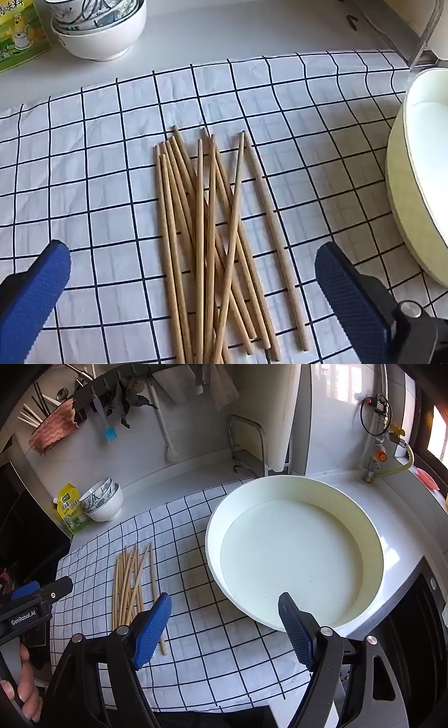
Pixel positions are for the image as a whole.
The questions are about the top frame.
Which lies at a shorter distance from the camera: the surface at [61, 312] or the checked cloth at [74, 172]?
the surface at [61, 312]

Which lies at a shorter distance from the camera: the surface at [282, 352] or the surface at [255, 67]?
the surface at [282, 352]

Which lies at a shorter distance from the camera: the surface at [310, 289] or the surface at [391, 75]?
the surface at [310, 289]

Which lies at a shorter distance from the camera: the surface at [427, 268] or the surface at [289, 32]?
the surface at [427, 268]

Can you estimate how far the checked cloth at [74, 172] is from the surface at [61, 312]?
15.2 cm

Distance between the surface at [391, 75] and the surface at [310, 289] please
31.4 cm

